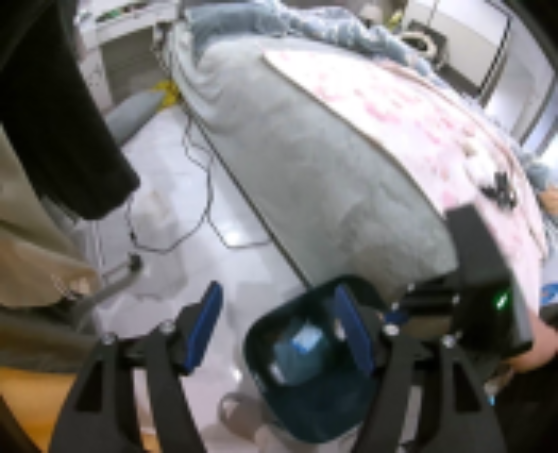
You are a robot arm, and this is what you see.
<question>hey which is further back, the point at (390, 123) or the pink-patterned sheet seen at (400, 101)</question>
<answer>The pink-patterned sheet seen at (400, 101)</answer>
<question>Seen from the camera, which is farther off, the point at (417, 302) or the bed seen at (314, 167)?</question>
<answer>The bed seen at (314, 167)</answer>
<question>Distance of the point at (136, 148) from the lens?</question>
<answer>~78.1 cm</answer>
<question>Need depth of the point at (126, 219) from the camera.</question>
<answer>~60.5 cm</answer>
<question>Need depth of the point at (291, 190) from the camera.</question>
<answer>~38.8 cm</answer>
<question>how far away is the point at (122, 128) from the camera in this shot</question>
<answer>~75.3 cm</answer>
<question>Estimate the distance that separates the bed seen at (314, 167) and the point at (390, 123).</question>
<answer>~14.8 cm</answer>
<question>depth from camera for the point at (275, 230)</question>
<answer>~52.9 cm</answer>
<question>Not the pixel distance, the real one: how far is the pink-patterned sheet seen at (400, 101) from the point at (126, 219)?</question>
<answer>~86.5 cm</answer>
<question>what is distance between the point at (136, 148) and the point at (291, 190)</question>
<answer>~84.0 cm</answer>
